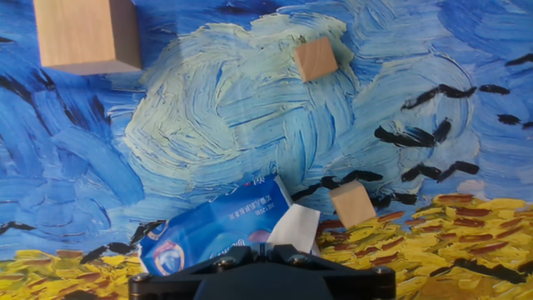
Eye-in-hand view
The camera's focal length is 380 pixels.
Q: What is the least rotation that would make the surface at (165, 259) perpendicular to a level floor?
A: 70 degrees
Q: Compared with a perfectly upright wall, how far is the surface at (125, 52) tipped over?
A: 2 degrees
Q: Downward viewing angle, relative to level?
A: 85 degrees
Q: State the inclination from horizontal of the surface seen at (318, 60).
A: 4 degrees
